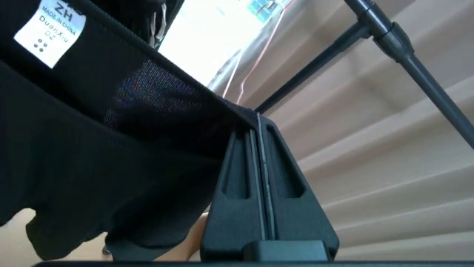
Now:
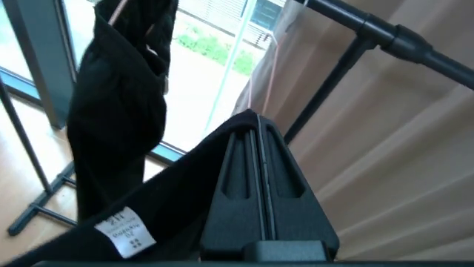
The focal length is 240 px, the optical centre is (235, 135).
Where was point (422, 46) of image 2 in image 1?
[407, 47]
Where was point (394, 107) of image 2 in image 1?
[360, 110]
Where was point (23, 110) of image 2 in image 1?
out of view
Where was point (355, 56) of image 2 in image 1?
[350, 40]
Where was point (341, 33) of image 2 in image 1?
[337, 27]
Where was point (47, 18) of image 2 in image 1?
out of view
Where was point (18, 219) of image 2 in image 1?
out of view
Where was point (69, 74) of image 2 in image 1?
out of view
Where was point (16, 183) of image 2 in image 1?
out of view
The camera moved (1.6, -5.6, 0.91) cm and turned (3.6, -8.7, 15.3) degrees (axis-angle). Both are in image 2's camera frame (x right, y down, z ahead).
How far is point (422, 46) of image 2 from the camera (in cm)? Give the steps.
Match in image 1: (407, 47)
Lens distortion: small
With the camera's turn undone = (407, 47) rotated by (-3.6, 8.7, -15.3) degrees = (431, 3)
Shift in y = 3 - 46 = -43 px
Pixels from centre = 3 - 135 = -132 px
Depth = (focal length * move down - pixels from centre * move ahead) / shift = (240 * (-5.6) - (-132) * 0.91) / (-43) = (-1344 - (-120.12)) / (-43) = -1223.88 / (-43) = 28.5 cm
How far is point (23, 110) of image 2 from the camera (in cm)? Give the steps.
Match in image 1: out of view, so can't triangulate
Depth by eye ~ 127.8 cm
